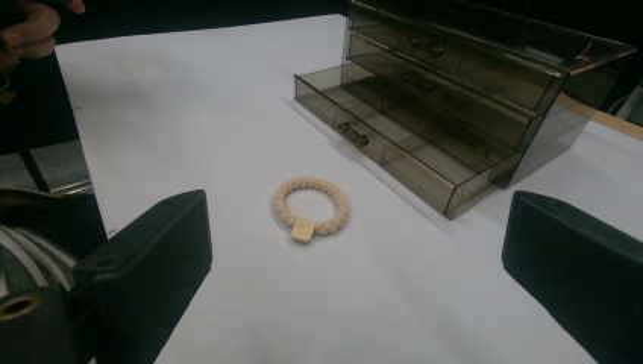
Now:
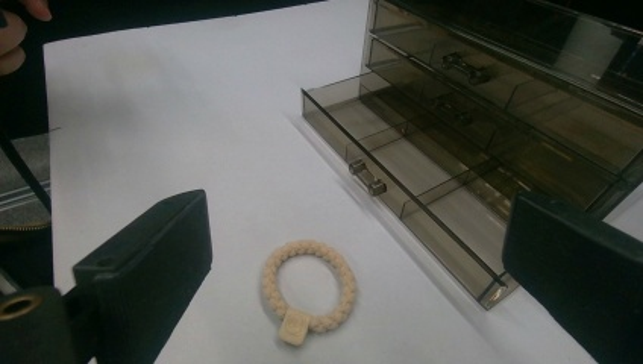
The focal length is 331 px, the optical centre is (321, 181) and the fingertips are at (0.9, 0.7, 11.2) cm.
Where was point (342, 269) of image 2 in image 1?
[337, 194]
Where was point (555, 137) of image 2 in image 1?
[491, 91]
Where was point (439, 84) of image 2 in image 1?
[405, 63]
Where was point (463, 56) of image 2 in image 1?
[422, 37]
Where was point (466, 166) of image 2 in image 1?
[431, 125]
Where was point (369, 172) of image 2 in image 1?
[354, 131]
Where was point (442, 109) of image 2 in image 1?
[409, 81]
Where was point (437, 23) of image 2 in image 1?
[402, 15]
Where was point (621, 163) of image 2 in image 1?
[533, 103]
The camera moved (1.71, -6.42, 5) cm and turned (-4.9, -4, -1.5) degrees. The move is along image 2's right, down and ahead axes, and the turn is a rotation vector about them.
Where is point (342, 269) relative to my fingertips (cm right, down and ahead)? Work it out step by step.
Same point in image 1: (337, 194)
Lens distortion: small
Corrected for the turn = (337, 194) rotated by (4.9, 4, 1.5) degrees = (360, 166)
Shift in y = 166 - 269 = -103 px
Pixels from centre = 166 - 181 = -15 px
Depth = (focal length · move down - pixels from centre · move ahead) / shift = (331 · (-6.42) - (-15) · 5) / (-103) = (-2125.02 - (-75)) / (-103) = -2050.02 / (-103) = 19.9 cm
Right of the camera = (x - centre x) · depth / focal length = (342 - 321) · 19.9 / 331 = 1.3 cm
Down from the camera = (y - centre y) · depth / focal length = (269 - 181) · 19.9 / 331 = 5.3 cm
Offset = (right, down, depth) - fingertips = (1.3, 5.3, 19.9) - (0.9, 0.7, 11.2) = (0.4, 4.6, 8.7) cm
Is that point where the fingertips would close? no
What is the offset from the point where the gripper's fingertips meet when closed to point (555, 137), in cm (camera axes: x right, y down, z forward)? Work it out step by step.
Same point in image 1: (491, 91)
Lens distortion: small
Corrected for the turn = (491, 91) rotated by (4.9, 4, 1.5) degrees = (530, 61)
Shift in y = 61 - 137 = -76 px
Pixels from centre = 61 - 181 = -120 px
Depth = (focal length · move down - pixels from centre · move ahead) / shift = (331 · (-6.42) - (-120) · 5) / (-76) = (-2125.02 - (-600)) / (-76) = -1525.02 / (-76) = 20.1 cm
Right of the camera ≈ 14.4 cm
Down from the camera ≈ -2.7 cm
Offset = (right, down, depth) - fingertips = (14.4, -2.7, 20.1) - (0.9, 0.7, 11.2) = (13.5, -3.4, 8.9) cm
Is that point where the fingertips would close? no
